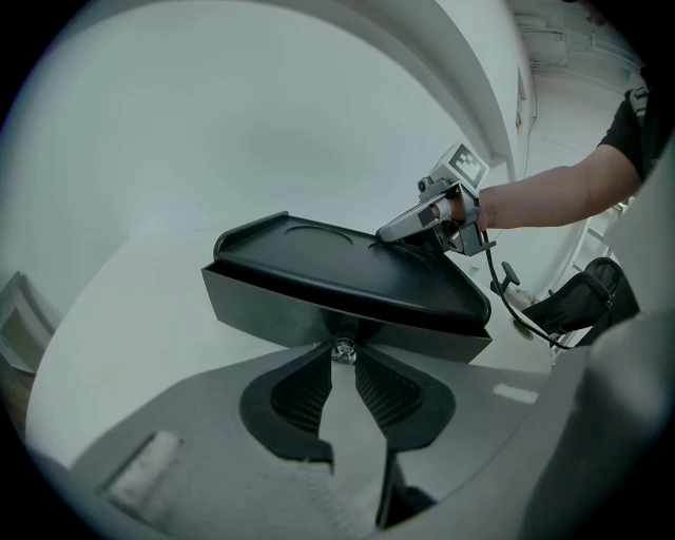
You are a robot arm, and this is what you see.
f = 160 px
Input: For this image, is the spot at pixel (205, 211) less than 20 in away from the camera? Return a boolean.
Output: True
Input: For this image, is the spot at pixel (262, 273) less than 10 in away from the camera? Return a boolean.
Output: True
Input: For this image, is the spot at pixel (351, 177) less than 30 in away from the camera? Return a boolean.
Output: True
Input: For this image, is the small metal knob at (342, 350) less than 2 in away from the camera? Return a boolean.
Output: False
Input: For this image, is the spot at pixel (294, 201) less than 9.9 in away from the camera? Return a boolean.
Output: False
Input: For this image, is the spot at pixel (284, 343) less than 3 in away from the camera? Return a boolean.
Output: False
